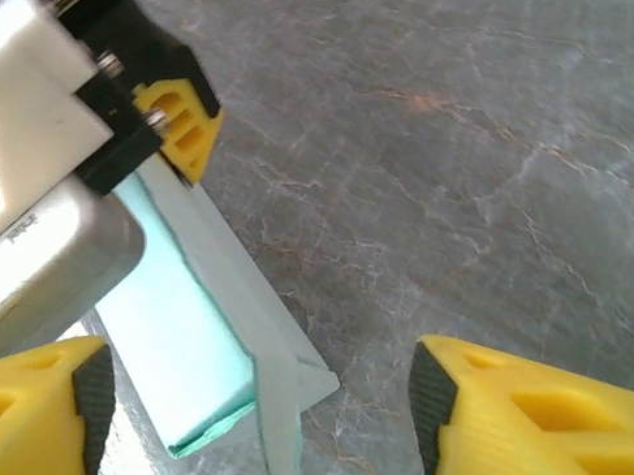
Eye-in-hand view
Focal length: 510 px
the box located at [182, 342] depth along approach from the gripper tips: 4.7 cm
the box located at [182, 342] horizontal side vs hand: left
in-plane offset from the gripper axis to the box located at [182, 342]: left: 2.3 cm, then down: 4.2 cm
